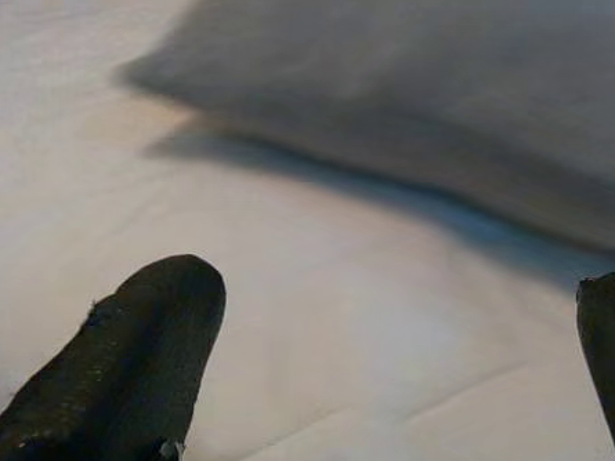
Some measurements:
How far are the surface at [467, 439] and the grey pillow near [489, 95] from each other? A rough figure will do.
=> 17 cm.
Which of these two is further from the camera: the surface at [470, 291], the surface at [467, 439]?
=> The surface at [470, 291].
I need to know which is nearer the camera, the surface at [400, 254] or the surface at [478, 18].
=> The surface at [478, 18].
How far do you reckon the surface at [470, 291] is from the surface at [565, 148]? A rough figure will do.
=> 10 cm.
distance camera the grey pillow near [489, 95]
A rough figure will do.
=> 28 cm.
